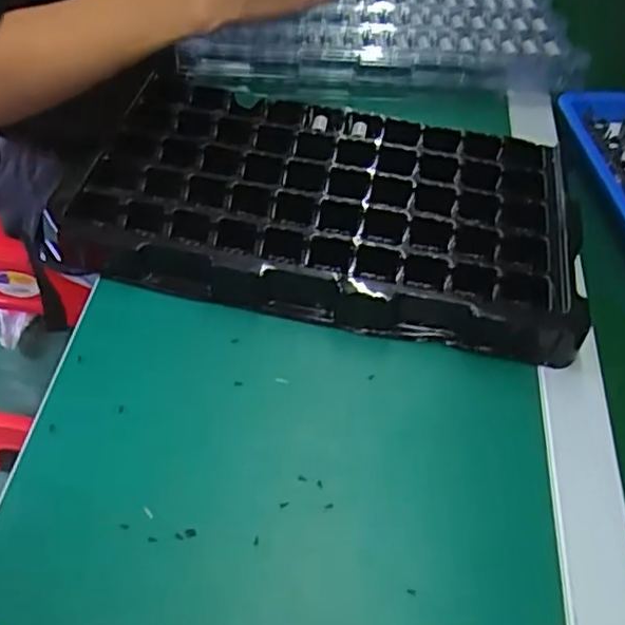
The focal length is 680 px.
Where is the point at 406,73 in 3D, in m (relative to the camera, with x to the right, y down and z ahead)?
(0.084, -0.212, 0.607)

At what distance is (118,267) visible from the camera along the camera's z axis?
457 millimetres

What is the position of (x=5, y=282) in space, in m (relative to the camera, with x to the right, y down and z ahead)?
(-0.365, -0.036, 0.808)

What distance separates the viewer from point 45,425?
1.275ft

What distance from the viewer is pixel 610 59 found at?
989mm

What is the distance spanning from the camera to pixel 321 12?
0.613m

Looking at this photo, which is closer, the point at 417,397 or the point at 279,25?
the point at 417,397

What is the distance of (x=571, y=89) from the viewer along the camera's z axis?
2.035ft

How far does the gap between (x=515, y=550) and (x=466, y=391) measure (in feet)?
0.330

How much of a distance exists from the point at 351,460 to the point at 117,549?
0.439ft

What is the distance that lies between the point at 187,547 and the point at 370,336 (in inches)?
6.96

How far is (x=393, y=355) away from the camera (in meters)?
0.443

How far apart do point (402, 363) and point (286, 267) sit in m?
0.097

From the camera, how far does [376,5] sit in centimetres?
66.5

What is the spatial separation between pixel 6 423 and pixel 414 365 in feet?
2.561

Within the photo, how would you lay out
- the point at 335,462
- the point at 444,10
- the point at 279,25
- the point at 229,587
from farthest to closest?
the point at 444,10
the point at 279,25
the point at 335,462
the point at 229,587

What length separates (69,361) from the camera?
416mm

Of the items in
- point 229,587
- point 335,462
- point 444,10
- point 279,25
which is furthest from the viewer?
point 444,10

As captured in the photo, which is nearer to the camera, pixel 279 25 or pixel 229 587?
pixel 229 587

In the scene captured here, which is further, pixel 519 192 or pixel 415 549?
pixel 519 192

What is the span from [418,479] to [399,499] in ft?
0.056

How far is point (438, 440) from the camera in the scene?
402 mm

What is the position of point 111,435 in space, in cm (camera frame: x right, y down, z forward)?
(-11.5, 7.1, 39.0)
